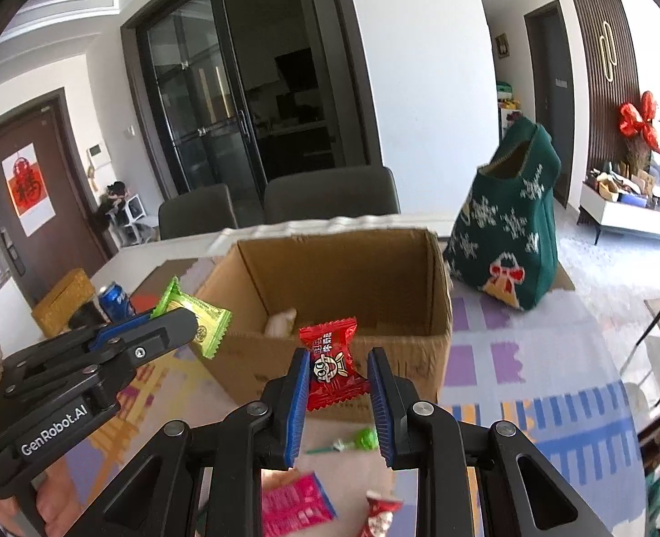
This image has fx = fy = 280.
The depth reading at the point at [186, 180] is 1.77 meters.
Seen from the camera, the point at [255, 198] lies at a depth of 1.76 meters.
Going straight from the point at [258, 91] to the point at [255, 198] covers 2.36 meters.
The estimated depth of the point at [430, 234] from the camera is 0.27 meters.
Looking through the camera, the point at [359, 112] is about 1.23 meters away.
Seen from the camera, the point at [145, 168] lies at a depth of 1.65 meters.
